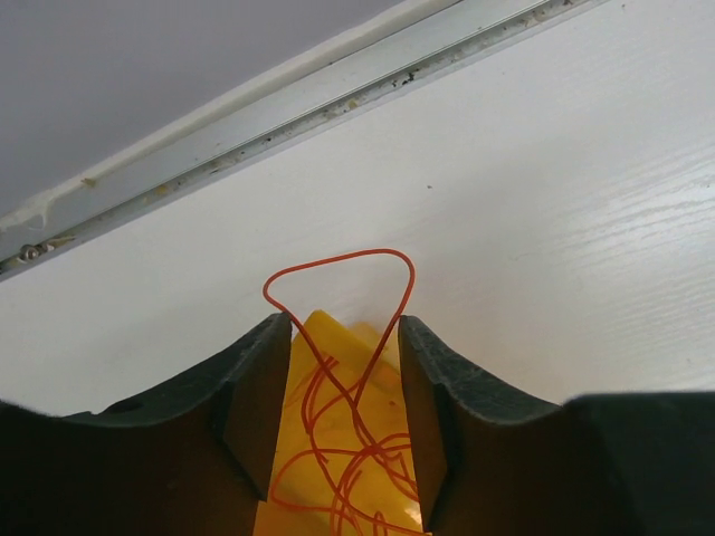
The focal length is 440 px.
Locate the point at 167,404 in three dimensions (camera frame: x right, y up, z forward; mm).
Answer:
(-33, -22, 75)

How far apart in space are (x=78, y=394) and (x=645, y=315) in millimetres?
318

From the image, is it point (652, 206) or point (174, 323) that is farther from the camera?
point (174, 323)

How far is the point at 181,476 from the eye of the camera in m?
0.060

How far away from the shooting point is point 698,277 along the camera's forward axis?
0.198 metres

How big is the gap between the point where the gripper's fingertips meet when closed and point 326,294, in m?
0.086

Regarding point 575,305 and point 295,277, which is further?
point 295,277

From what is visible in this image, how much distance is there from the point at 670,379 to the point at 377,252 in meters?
0.151

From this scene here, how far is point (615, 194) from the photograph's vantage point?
20.5 cm

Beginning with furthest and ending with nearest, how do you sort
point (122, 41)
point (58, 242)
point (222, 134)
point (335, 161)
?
point (58, 242), point (222, 134), point (335, 161), point (122, 41)

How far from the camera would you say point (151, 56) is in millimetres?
201

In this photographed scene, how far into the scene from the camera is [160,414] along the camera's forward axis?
6.8 centimetres

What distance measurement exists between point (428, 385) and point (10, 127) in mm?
244

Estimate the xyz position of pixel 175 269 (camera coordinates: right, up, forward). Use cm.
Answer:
(-10.7, 0.3, 25.2)

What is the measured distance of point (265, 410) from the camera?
0.110 metres

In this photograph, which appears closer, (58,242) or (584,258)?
(584,258)

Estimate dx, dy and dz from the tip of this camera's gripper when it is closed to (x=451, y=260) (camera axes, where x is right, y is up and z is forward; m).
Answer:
(0.052, 0.023, 0.071)

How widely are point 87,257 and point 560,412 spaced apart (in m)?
0.293

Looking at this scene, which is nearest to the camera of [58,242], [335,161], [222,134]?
[335,161]

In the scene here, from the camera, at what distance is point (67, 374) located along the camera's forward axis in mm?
268

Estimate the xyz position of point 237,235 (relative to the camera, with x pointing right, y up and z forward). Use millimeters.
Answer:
(-69, 22, 244)

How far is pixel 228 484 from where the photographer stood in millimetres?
80

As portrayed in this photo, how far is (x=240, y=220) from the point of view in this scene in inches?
9.60

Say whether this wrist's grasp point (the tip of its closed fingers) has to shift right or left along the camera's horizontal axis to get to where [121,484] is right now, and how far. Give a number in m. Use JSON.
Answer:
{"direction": "left", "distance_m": 0.022}

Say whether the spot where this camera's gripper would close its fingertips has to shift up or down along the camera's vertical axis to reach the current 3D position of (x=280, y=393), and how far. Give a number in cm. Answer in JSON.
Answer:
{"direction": "down", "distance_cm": 1.9}

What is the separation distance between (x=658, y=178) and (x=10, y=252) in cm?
39.2

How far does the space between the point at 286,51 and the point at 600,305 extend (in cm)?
20.6
